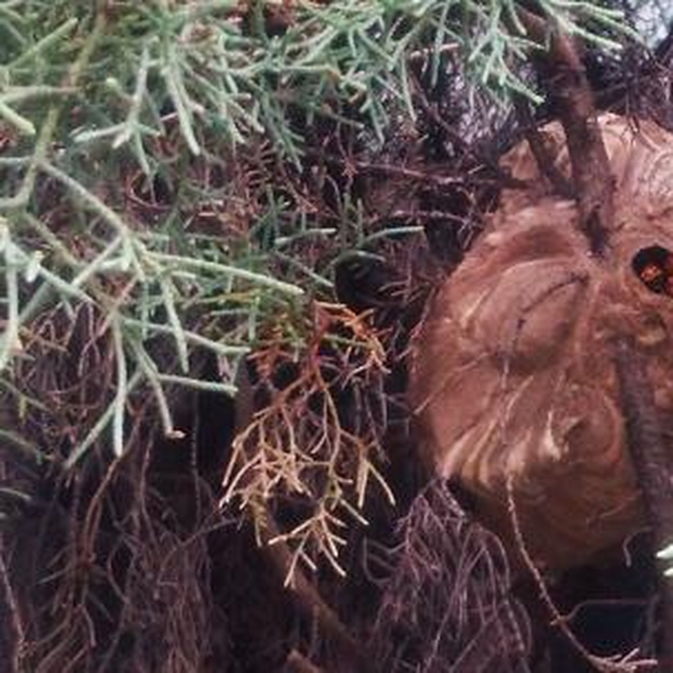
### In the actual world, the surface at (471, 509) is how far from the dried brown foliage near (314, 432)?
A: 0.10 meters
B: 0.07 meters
A

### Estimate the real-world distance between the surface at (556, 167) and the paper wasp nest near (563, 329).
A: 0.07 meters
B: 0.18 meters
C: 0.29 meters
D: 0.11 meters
D

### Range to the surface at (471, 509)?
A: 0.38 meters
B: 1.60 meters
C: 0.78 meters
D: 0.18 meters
B

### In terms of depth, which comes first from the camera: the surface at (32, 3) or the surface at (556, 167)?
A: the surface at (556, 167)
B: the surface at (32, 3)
B

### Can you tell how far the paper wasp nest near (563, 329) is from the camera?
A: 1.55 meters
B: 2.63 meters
A

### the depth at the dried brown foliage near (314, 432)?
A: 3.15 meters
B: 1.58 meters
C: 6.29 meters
B

